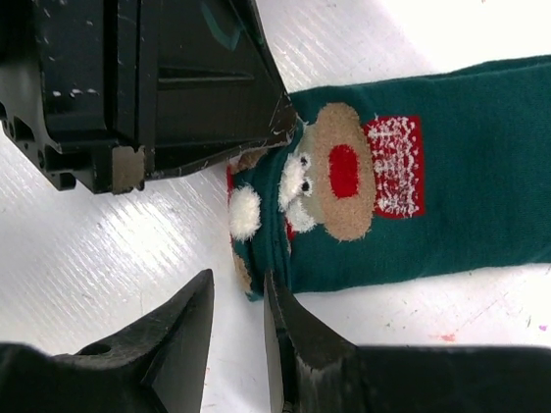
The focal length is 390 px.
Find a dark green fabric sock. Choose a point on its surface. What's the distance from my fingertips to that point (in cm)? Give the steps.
Where the fingertips would meet: pixel (237, 281), depth ≈ 14.9 cm
Dark green fabric sock: pixel (407, 179), depth ≈ 15.6 cm
Ahead = object depth - fingertip depth = 15.6 - 14.9 = 0.7 cm
Right of the fingertips ≈ 6.9 cm
Down from the fingertips ≈ -4.1 cm
Distance = sqrt(ahead^2 + right^2 + down^2) = sqrt(0.7^2 + 6.9^2 + (-4.1)^2) = 8.1 cm
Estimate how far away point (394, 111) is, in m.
0.155
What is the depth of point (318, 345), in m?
0.080
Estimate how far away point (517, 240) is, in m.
0.156
